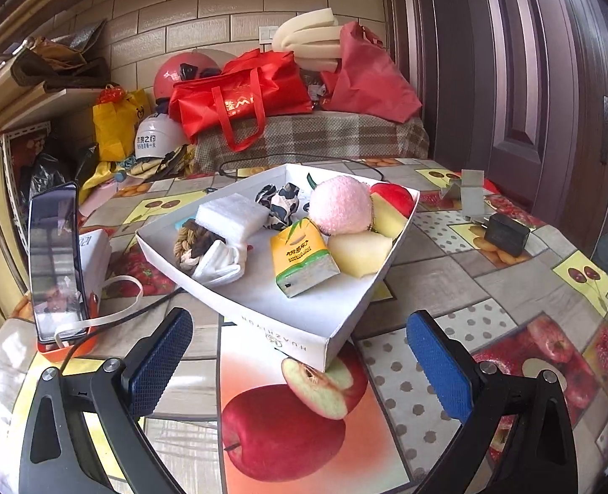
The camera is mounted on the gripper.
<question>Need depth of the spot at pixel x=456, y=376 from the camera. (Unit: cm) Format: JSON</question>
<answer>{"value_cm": 6.4}</answer>
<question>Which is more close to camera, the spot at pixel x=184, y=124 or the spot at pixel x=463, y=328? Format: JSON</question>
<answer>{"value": "spot at pixel x=463, y=328"}</answer>
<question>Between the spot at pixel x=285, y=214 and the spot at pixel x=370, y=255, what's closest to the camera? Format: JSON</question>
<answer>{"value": "spot at pixel x=370, y=255"}</answer>
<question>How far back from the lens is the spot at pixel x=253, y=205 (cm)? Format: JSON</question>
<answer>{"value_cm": 28.4}</answer>
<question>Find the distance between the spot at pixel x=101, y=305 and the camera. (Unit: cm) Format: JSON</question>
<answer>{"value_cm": 21.0}</answer>
